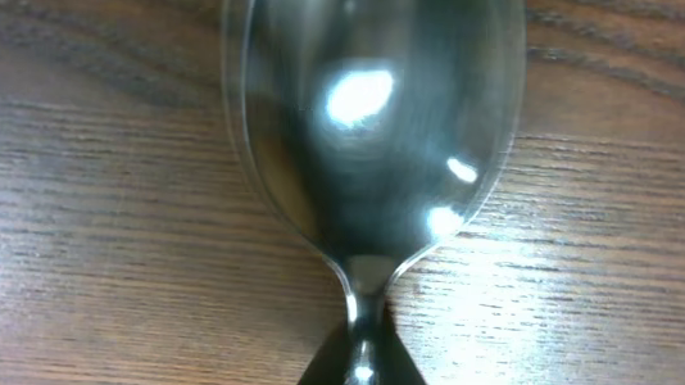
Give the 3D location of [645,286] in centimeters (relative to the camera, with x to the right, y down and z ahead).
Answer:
(6.4, 2.0, 8.4)

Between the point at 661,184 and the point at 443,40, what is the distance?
50mm

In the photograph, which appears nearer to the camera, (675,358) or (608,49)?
(608,49)

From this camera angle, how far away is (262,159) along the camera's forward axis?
0.253 ft

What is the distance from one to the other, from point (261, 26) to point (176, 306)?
6.3 cm

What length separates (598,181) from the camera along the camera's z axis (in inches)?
2.96

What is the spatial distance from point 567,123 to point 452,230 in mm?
28

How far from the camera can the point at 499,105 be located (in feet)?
0.231

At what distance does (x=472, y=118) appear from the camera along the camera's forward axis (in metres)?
0.071

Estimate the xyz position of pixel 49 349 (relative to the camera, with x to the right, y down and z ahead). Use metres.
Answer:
(-0.070, 0.038, 0.101)

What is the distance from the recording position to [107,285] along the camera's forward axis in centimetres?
9.2

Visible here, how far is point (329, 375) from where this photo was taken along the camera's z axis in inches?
2.75

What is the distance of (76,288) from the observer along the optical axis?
0.093 meters

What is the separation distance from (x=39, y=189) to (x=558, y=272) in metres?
0.105

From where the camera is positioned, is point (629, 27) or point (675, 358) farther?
point (675, 358)

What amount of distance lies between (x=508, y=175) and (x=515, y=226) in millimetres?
11

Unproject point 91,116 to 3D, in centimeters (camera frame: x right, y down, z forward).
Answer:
(-4.5, -1.4, 7.6)

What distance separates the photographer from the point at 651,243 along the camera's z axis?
0.261 feet

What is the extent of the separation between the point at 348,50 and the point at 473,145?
27mm

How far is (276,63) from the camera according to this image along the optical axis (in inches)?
2.74
